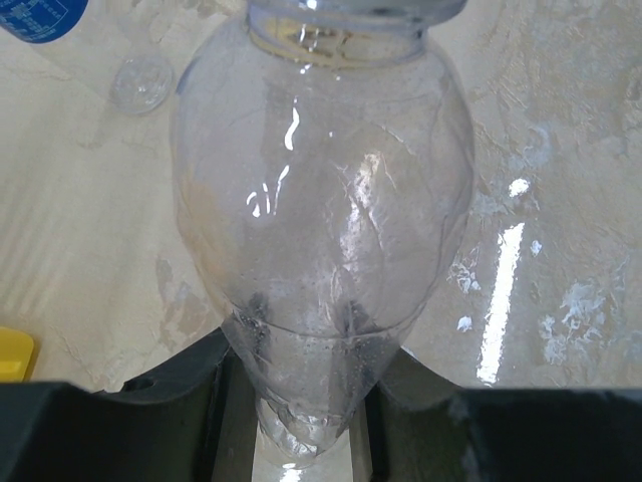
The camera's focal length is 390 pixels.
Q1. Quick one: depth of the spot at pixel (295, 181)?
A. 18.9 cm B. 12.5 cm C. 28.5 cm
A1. C.

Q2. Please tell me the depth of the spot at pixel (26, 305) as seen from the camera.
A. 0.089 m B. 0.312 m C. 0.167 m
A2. B.

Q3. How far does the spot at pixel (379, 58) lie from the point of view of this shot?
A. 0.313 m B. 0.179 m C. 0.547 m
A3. A.

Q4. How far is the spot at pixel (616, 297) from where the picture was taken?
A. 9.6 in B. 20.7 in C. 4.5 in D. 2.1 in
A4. A.

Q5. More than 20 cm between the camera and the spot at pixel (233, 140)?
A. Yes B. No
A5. A.

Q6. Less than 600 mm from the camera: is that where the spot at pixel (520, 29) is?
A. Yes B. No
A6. A.

